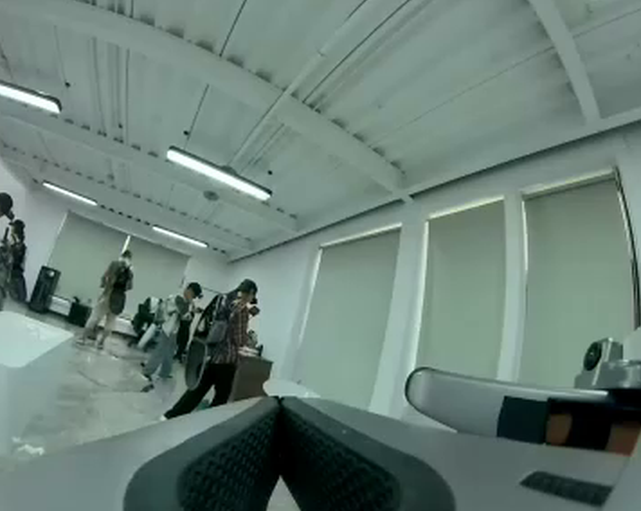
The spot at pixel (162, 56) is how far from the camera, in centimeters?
Maybe 149.7 cm.

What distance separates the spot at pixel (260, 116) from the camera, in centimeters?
230.1 cm or so.

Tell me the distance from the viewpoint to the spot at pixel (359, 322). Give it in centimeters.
It's about 304.7 cm away.

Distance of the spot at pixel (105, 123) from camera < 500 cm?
yes

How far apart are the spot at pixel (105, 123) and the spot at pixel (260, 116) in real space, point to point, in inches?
I get 80.1 in.

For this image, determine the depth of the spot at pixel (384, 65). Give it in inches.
Looks like 66.4 in.

